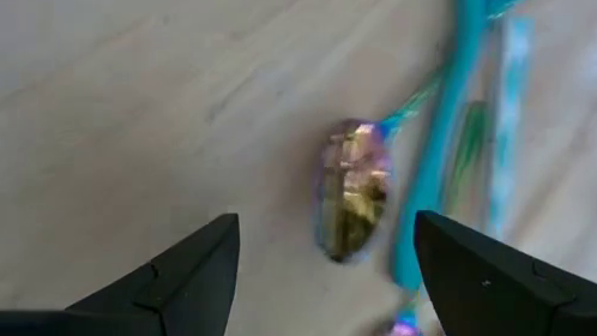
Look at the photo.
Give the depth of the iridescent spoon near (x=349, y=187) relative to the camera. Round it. 11 centimeters
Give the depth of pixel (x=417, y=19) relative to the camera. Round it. 15 centimeters
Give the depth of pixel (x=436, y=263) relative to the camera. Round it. 9 centimeters
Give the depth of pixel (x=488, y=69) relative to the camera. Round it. 17 centimeters
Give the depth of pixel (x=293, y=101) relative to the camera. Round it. 13 centimeters
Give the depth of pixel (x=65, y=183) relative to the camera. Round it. 9 centimeters
